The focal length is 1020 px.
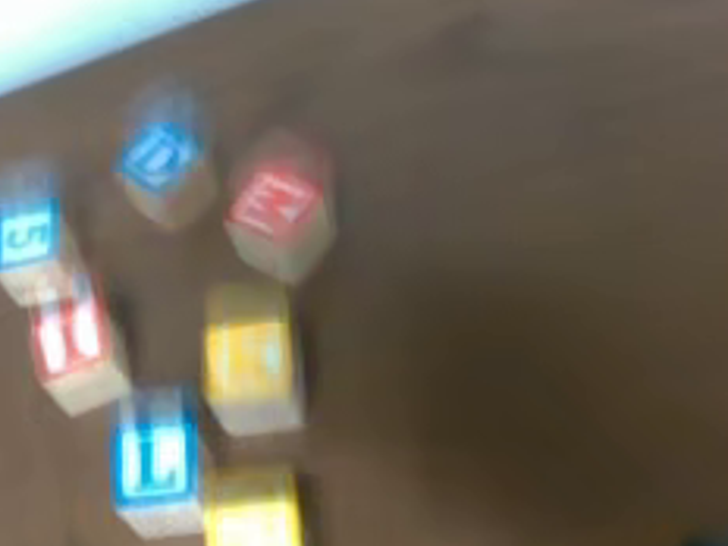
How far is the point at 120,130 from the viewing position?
19.02 inches

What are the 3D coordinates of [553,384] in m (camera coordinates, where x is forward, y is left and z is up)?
(0.387, -0.064, -0.040)

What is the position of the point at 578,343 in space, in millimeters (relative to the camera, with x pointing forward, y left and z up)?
(394, -73, -25)

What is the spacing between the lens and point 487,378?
39.1 cm

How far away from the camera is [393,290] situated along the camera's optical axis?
1.367 feet

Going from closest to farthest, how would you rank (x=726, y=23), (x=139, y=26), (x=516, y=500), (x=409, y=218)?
(x=516, y=500), (x=409, y=218), (x=726, y=23), (x=139, y=26)

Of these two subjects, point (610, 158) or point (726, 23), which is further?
point (726, 23)

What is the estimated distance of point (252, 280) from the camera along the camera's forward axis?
16.78 inches

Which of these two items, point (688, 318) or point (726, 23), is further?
point (726, 23)

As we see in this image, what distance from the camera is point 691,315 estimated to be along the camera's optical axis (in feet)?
1.29

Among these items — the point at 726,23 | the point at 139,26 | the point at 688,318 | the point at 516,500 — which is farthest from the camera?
the point at 139,26

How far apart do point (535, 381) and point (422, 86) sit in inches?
5.94

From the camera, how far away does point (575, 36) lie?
47.3 centimetres

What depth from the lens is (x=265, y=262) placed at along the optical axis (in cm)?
41.5

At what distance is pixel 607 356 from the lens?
0.39 metres

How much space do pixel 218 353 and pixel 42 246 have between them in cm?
9.8

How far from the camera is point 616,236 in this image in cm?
41.7

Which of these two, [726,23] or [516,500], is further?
[726,23]

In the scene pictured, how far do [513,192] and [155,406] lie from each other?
16.7 centimetres

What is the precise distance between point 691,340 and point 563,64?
0.453ft

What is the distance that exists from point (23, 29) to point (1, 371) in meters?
0.18

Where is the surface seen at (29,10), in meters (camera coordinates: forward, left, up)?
(0.473, 0.161, 0.128)

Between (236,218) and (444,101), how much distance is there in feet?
0.38
